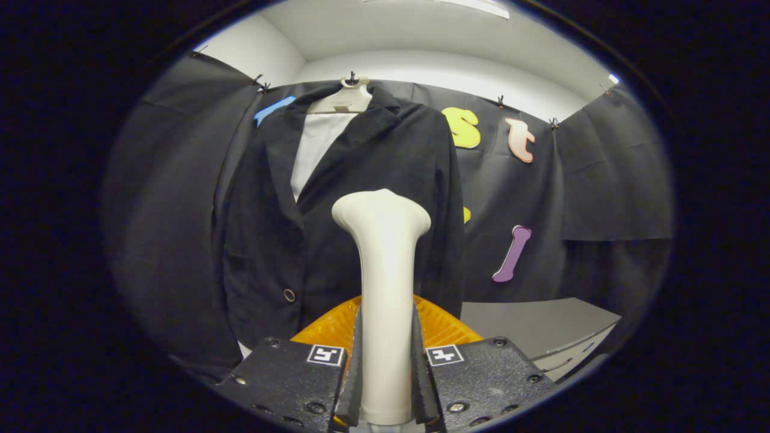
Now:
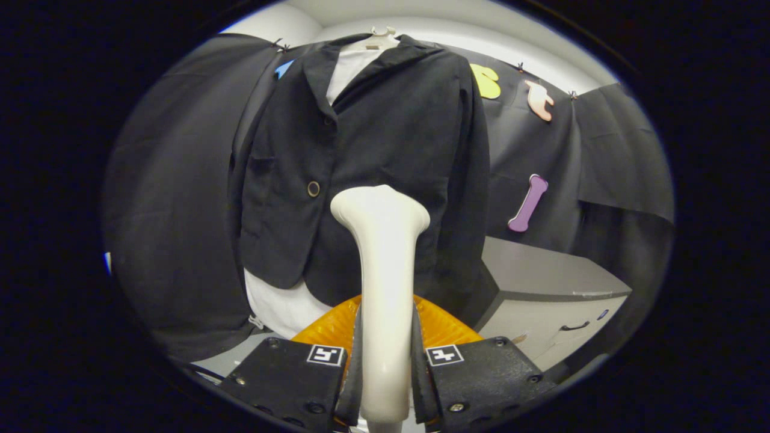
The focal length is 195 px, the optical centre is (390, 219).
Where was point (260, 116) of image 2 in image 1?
[228, 195]
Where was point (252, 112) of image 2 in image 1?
[230, 164]
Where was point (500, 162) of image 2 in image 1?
[481, 221]
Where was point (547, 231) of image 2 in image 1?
[531, 279]
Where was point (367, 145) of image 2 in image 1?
[335, 254]
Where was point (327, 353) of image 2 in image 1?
on the gripper
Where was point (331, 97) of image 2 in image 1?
[296, 188]
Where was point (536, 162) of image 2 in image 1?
[518, 211]
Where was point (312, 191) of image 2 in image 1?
[285, 296]
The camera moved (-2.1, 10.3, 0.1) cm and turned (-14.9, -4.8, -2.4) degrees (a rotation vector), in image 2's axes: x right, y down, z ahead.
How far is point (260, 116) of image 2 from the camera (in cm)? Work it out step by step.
In image 1: (228, 195)
Lens distortion: too large to triangulate
Depth ~ 27.1 cm
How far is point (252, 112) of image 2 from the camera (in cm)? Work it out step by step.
In image 1: (230, 164)
Lens distortion: too large to triangulate
Depth ~ 60.3 cm
